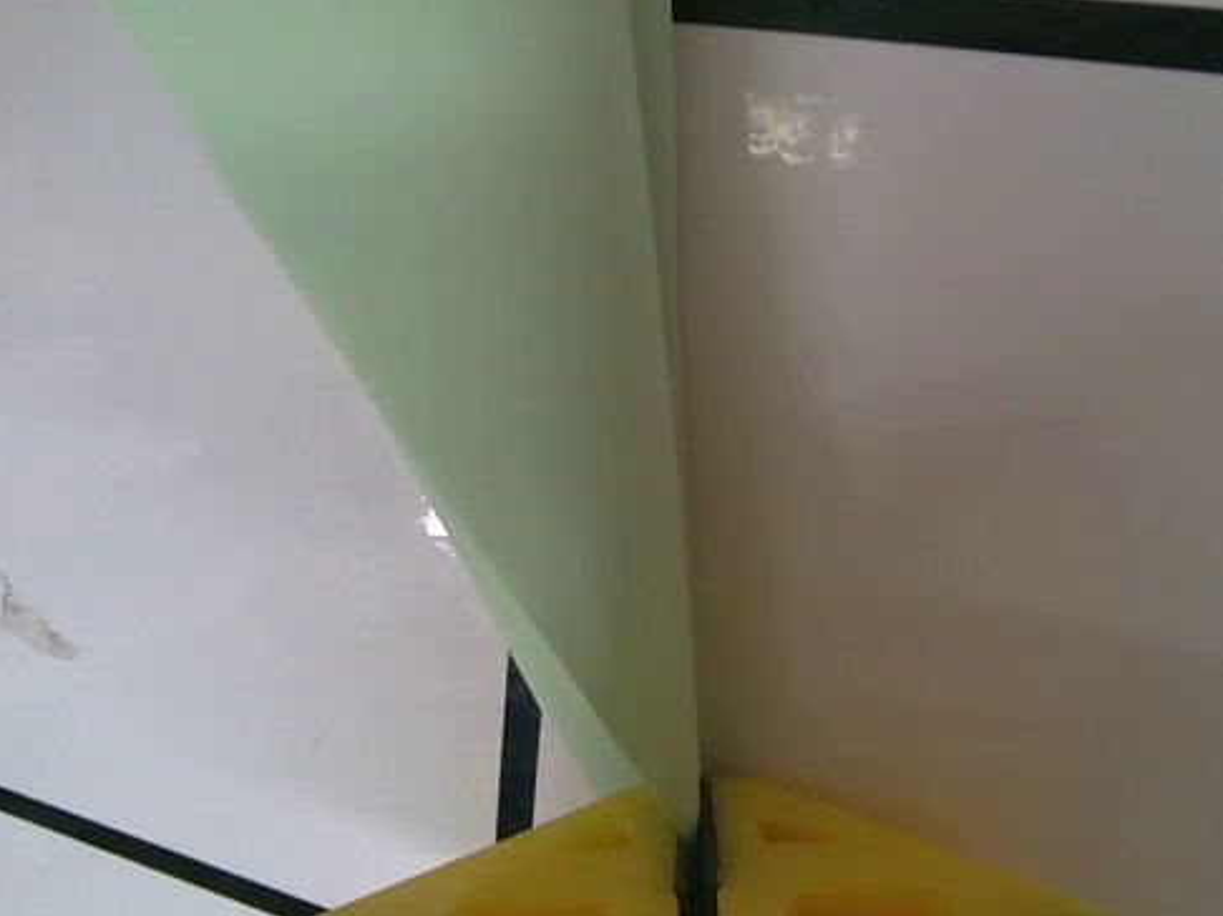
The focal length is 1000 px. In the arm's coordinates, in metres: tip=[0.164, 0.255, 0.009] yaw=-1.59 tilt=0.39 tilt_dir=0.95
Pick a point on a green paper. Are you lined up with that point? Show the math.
Green paper: at (401, 41)
Where the gripper would land: (700, 828)
Offset right in the image: about -0.022 m
Offset up in the image: about 0.071 m
Image right, in the arm's axes = (cos(yaw), sin(yaw)) = (cos(-1.59), sin(-1.59)) = (-0.019, -1.000)
Image up, in the arm's axes = (-sin(yaw), cos(yaw)) = (1.000, -0.019)
Move = offset right * image right + offset up * image up = -0.022 * (-0.019, -1.000) + 0.071 * (1.000, -0.019) = (0.071, 0.021) m
Goal = tip + move = (0.164, 0.255) + (0.071, 0.021) = (0.235, 0.276) m
Length of the move = sqrt(0.071^2 + 0.021^2) = 0.074 m
Lined up (within 0.02 m)? 0.074 >= 0.02, so no
